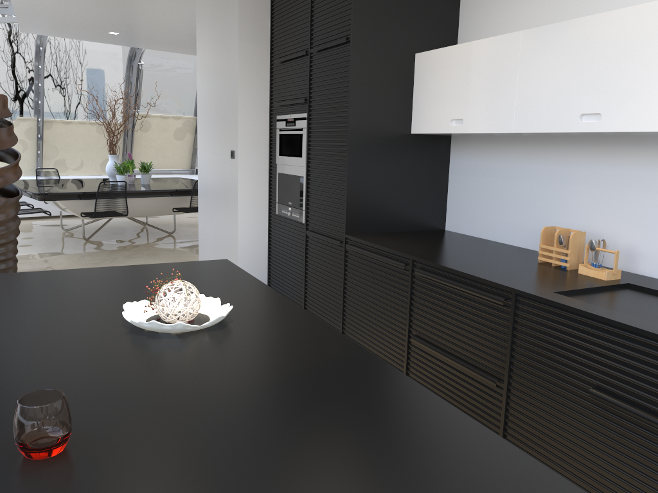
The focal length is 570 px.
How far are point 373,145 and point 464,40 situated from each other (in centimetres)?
95

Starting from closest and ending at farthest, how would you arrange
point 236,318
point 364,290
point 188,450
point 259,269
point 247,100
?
1. point 188,450
2. point 236,318
3. point 364,290
4. point 247,100
5. point 259,269

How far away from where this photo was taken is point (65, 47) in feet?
31.7

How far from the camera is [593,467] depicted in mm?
2111

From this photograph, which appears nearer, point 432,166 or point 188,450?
point 188,450

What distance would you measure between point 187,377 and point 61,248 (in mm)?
6827

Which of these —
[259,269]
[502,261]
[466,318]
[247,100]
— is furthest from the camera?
[259,269]

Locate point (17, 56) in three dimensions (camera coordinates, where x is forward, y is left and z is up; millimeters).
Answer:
(9338, 5112, 3122)

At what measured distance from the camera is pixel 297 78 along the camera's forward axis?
170 inches

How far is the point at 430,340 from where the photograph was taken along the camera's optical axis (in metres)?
2.96

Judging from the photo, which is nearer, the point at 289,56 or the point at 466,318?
the point at 466,318

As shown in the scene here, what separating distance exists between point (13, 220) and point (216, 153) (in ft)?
7.51

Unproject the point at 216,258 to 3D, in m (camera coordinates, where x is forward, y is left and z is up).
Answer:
(5.60, 1.11, -0.12)

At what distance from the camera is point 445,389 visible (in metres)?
2.87

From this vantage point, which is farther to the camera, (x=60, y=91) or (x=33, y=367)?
(x=60, y=91)

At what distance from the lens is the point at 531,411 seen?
2365mm

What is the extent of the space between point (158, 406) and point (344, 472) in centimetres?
46

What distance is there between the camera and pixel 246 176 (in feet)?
15.8

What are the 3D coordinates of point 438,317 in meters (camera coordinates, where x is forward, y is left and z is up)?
(2.90, -0.56, -0.36)

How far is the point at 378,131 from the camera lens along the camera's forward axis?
12.2 ft

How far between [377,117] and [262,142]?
1.46m

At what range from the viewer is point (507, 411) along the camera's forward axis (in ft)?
8.17

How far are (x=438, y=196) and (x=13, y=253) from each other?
4449mm
